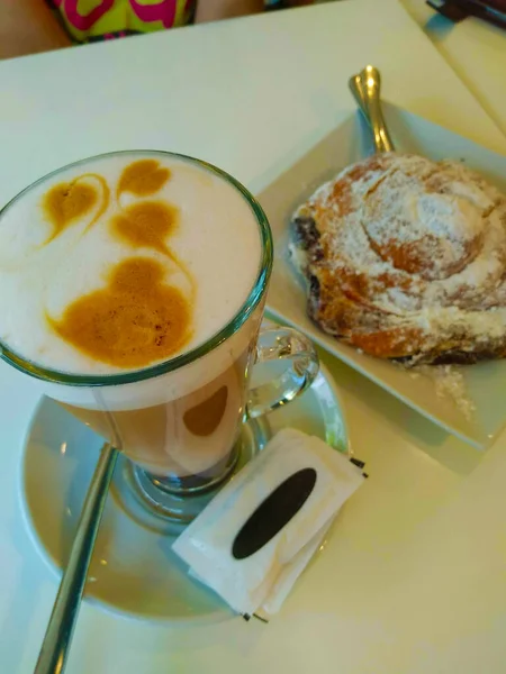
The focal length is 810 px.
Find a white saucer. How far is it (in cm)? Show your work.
Position in the image: (126, 536)
Opposite edges: (36, 543), (346, 442)
Span in the image = sqrt((346 - 36)^2 + (543 - 442)^2) = 326 px
Actual span: about 13.4 cm
Depth = focal length * actual span / span in the image = 810 * 13.4 / 326 = 33.3 cm
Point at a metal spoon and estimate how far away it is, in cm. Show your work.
Position in the image: (371, 105)
Opposite edges: (362, 70), (385, 151)
Span in the image = sqrt((385 - 362)^2 + (151 - 70)^2) = 84 px
Actual span: about 5.0 cm
Depth = focal length * actual span / span in the image = 810 * 5.0 / 84 = 48.2 cm
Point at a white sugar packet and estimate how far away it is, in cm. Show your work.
Position in the image: (267, 533)
Opposite edges: (213, 589), (330, 447)
Span in the image = sqrt((330 - 213)^2 + (589 - 447)^2) = 184 px
Actual span: about 7.1 cm
Depth = focal length * actual span / span in the image = 810 * 7.1 / 184 = 31.3 cm
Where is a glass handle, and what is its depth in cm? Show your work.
Position in the image: (290, 376)
Opposite edges: (259, 416), (298, 331)
Span in the image = sqrt((298 - 259)^2 + (416 - 331)^2) = 94 px
Actual span: about 3.9 cm
Depth = focal length * actual span / span in the image = 810 * 3.9 / 94 = 33.6 cm
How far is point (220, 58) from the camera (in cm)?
54.1
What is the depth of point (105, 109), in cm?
50.9
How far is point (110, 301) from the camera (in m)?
0.265
